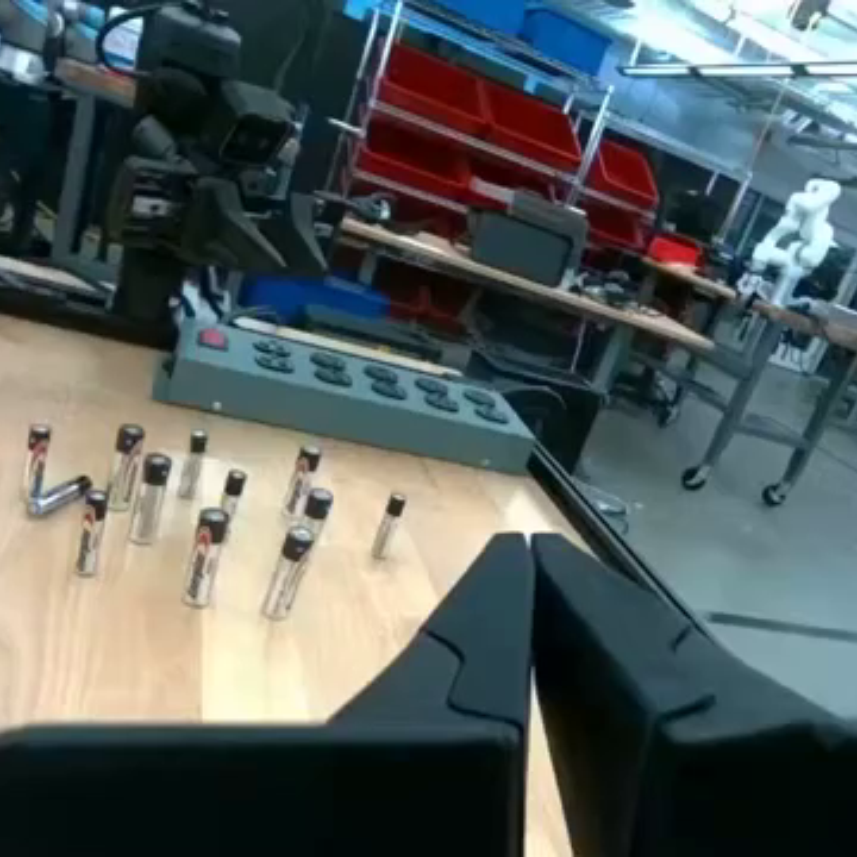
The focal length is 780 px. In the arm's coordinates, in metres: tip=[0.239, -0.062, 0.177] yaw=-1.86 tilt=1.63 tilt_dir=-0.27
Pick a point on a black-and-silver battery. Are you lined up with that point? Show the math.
Black-and-silver battery: at (296, 543)
Where the gripper would land if lowered vertically: below the picture
Error right in the picture: about -0.047 m
Error up in the picture: about 0.252 m
Picture right, in the arm's axes = (cos(yaw), sin(yaw)) = (cos(-1.86), sin(-1.86)) = (-0.285, -0.958)
Picture up, in the arm's axes = (-sin(yaw), cos(yaw)) = (0.958, -0.285)
Move = error right * picture right + error up * picture up = -0.047 * (-0.285, -0.958) + 0.252 * (0.958, -0.285) = (0.255, -0.027) m
New position = tip + move = (0.239, -0.062) + (0.255, -0.027) = (0.494, -0.089) m
Distance to move = sqrt(0.255^2 + (-0.027)^2) = 0.256 m
Lined up (within 0.02 m)? 0.256 >= 0.02, so no
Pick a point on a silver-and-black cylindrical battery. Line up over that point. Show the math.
Silver-and-black cylindrical battery: at (213, 532)
Where the gripper would land if lowered vertically: below the picture
Error right in the picture: about -0.086 m
Error up in the picture: about 0.246 m
Picture right, in the arm's axes = (cos(yaw), sin(yaw)) = (cos(-1.86), sin(-1.86)) = (-0.285, -0.958)
Picture up, in the arm's axes = (-sin(yaw), cos(yaw)) = (0.958, -0.285)
Move = error right * picture right + error up * picture up = -0.086 * (-0.285, -0.958) + 0.246 * (0.958, -0.285) = (0.260, 0.012) m
New position = tip + move = (0.239, -0.062) + (0.260, 0.012) = (0.499, -0.050) m
Distance to move = sqrt(0.260^2 + 0.012^2) = 0.260 m
Lined up to begin with (within 0.02 m)? 0.260 >= 0.02, so no
